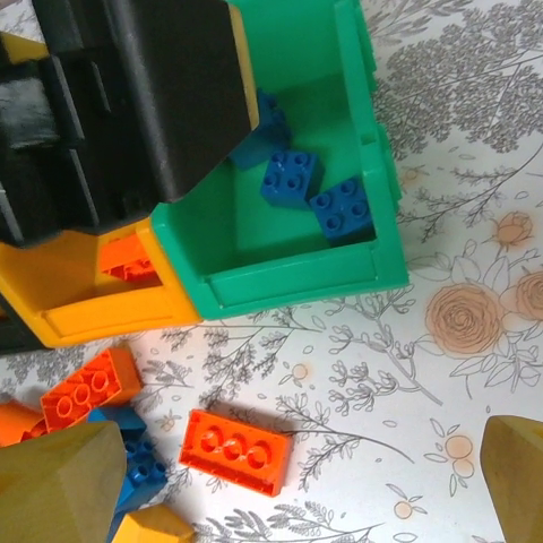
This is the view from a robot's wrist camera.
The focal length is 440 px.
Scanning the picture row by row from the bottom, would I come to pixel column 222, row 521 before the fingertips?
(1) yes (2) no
(1) yes

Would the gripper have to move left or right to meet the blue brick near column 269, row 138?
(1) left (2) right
(1) left

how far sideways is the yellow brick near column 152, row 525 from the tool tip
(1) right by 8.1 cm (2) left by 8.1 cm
(2) left by 8.1 cm

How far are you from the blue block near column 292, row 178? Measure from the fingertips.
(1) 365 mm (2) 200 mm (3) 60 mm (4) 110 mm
(2) 200 mm

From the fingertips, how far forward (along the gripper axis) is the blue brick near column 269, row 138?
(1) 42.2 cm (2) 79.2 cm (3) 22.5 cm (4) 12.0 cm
(3) 22.5 cm

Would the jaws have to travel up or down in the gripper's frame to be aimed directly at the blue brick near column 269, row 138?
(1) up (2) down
(1) up

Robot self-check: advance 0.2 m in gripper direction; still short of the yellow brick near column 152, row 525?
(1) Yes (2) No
(2) No

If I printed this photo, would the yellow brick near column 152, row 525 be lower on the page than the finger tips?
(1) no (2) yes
(2) yes

